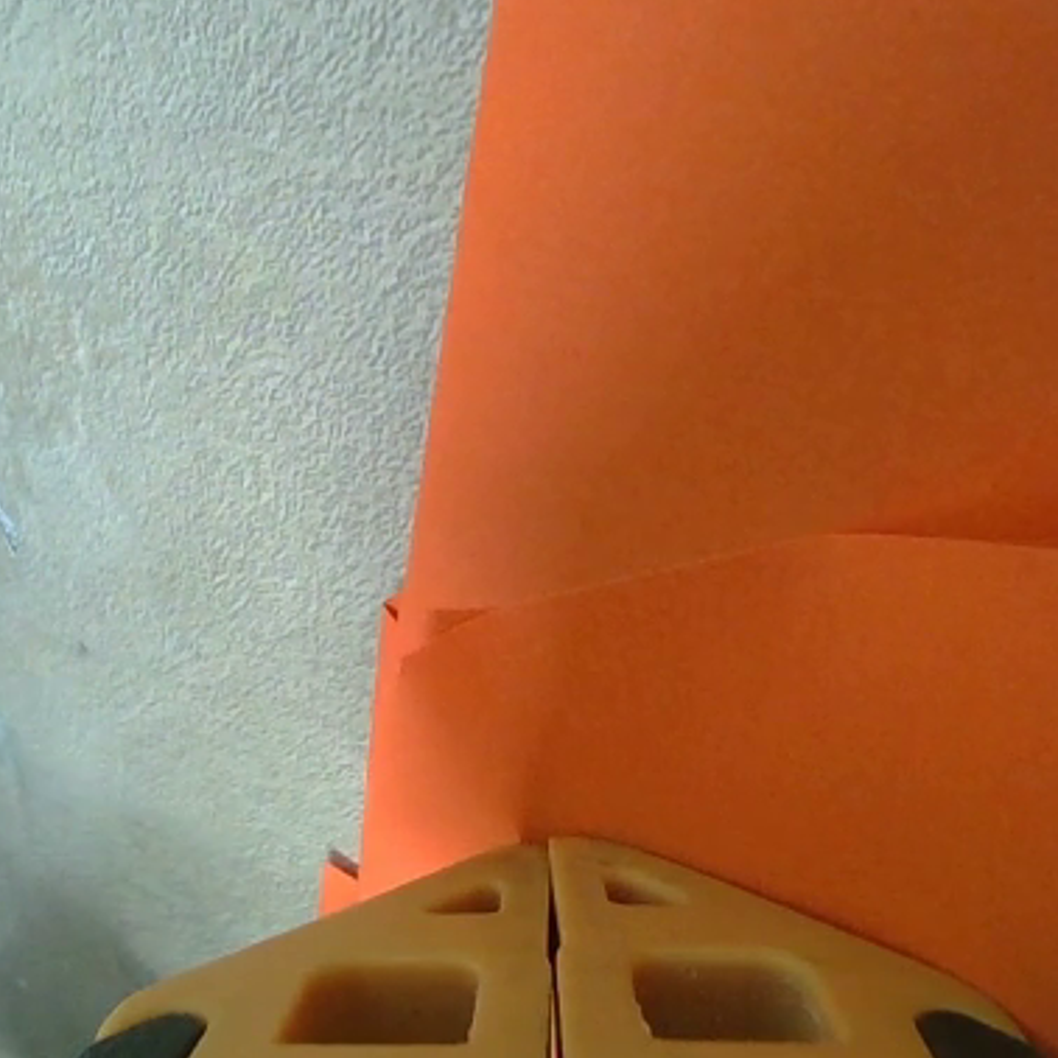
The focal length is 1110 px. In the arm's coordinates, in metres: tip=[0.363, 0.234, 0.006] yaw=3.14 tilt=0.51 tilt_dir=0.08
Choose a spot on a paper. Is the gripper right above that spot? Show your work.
Paper: pixel (930, 331)
Going straight down, the gripper lands at: (566, 889)
Gap right in the picture ≈ 0.023 m
Gap up in the picture ≈ 0.054 m
Picture right, in the arm's axes = (cos(yaw), sin(yaw)) = (cos(3.14), sin(3.14)) = (-1.000, 0.002)
Picture up, in the arm's axes = (-sin(yaw), cos(yaw)) = (-0.002, -1.000)
Move = gap right × picture right + gap up × picture up = 0.023 × (-1.000, 0.002) + 0.054 × (-0.002, -1.000) = (-0.023, -0.054) m
New position = tip + move = (0.363, 0.234) + (-0.023, -0.054) = (0.340, 0.180) m
Distance to move = √((-0.023)² + (-0.054)²) = 0.059 m
Lined up (within 0.02 m)? 0.059 ≥ 0.02, so no
